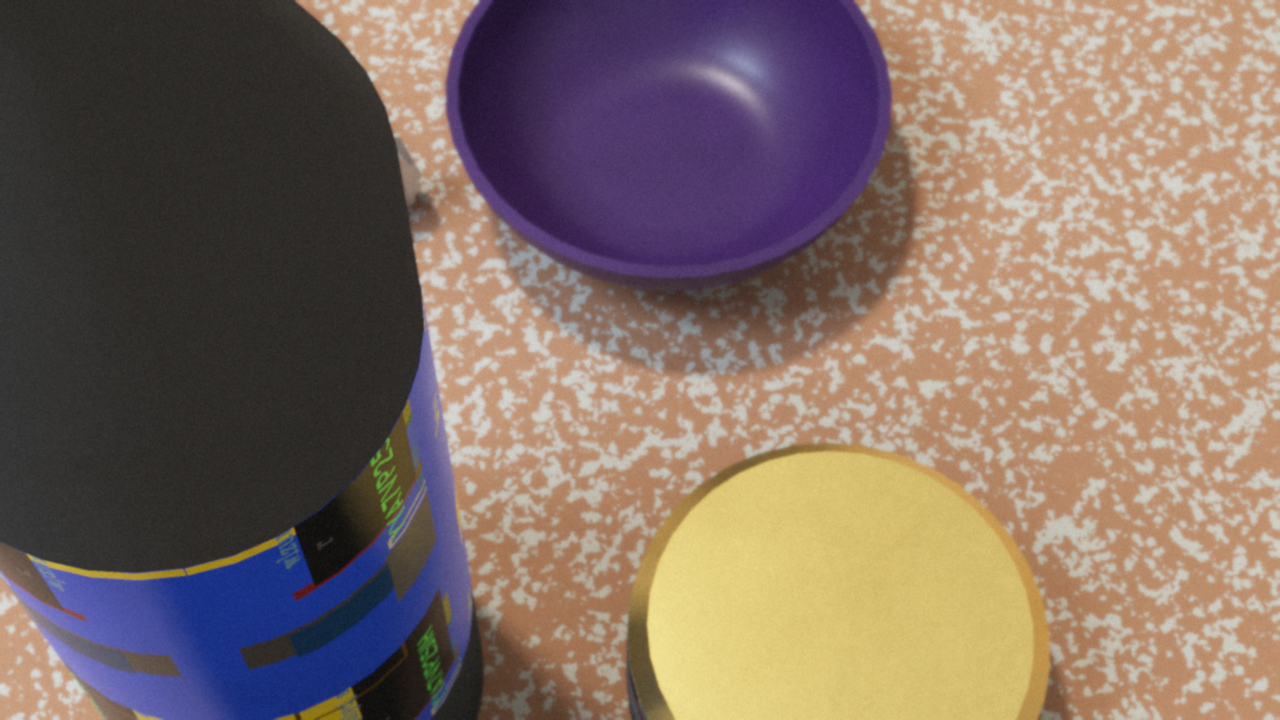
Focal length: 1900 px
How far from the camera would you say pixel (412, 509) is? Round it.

around 0.29 m

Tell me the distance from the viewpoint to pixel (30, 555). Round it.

around 0.26 m

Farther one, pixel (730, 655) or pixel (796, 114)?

pixel (796, 114)

